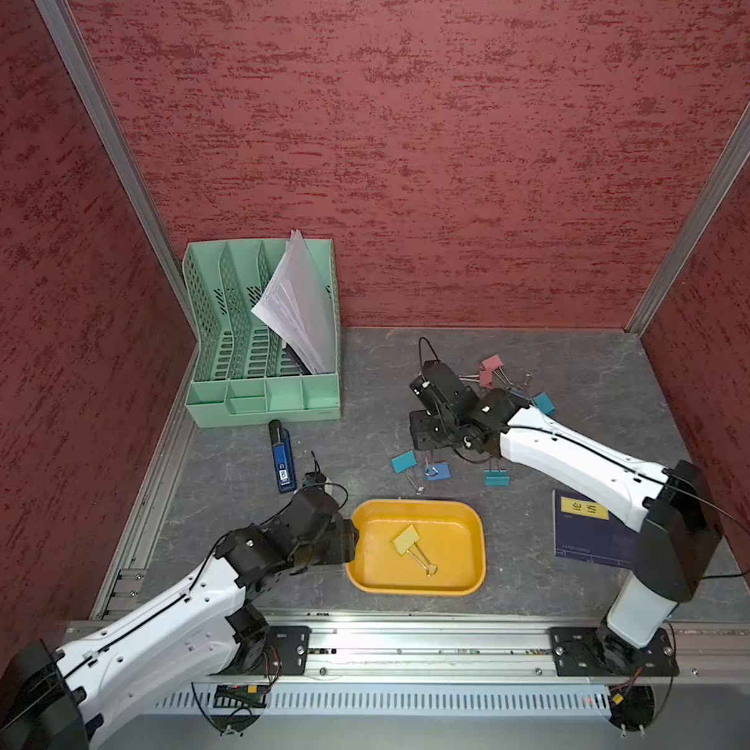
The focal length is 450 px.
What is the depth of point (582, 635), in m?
0.767
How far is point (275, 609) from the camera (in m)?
0.813
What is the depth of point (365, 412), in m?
1.082
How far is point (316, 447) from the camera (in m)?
1.007
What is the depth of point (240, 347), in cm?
112.1
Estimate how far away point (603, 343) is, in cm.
121.5
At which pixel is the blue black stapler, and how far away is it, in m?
(282, 447), 0.950 m
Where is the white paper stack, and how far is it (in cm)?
(295, 307), 95.1 cm
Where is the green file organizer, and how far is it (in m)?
(242, 373), 1.120 m
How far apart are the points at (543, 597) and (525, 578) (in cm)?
4.2
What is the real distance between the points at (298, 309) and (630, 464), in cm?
69.9
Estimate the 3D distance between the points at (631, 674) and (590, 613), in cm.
13.0
